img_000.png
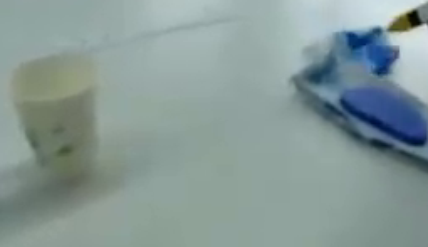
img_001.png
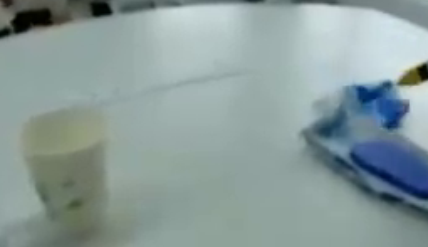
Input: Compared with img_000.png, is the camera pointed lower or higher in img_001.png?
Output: Higher.
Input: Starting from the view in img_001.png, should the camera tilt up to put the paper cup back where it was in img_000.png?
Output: No.
